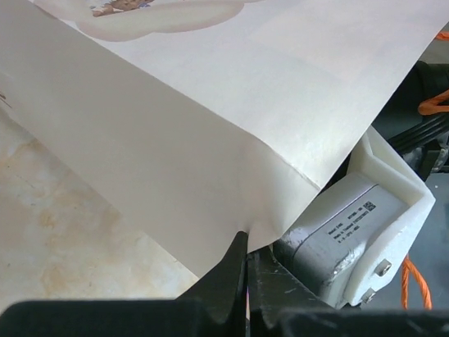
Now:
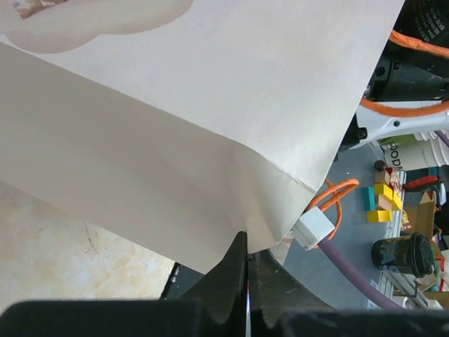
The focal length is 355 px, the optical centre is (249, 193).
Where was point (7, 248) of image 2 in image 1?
[111, 254]
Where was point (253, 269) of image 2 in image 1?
on the gripper
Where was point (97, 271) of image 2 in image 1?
[185, 280]
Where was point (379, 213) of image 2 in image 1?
out of view
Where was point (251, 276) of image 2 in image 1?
on the gripper
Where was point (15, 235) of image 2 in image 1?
[117, 243]
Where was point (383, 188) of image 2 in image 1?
out of view
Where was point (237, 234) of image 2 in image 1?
on the gripper
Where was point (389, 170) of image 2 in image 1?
out of view
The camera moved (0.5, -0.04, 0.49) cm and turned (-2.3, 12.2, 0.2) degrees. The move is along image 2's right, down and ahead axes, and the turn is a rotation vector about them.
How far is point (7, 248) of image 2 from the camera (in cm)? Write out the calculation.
In image 1: (111, 254)
Lens distortion: small
Without the rotation = (111, 254) rotated by (2.3, -12.2, -0.2) degrees = (16, 246)
Disparity in x = 16 − 7 = 9 px, too small to triangulate
Estimated depth ≈ 27.2 cm
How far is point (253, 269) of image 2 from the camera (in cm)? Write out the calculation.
In image 1: it moves with the camera, so can't triangulate
Estimated depth ≈ 10.1 cm
